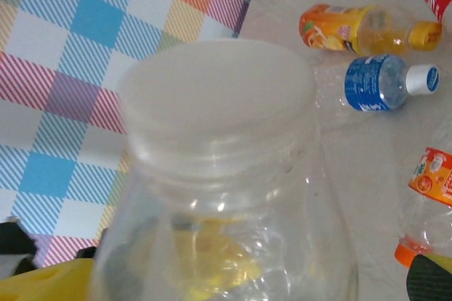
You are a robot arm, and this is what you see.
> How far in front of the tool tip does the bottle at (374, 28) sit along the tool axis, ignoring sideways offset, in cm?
approx. 33.6 cm
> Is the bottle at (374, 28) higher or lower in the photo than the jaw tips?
higher
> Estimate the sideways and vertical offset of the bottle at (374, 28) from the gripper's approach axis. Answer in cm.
14.9 cm right, then 4.6 cm up
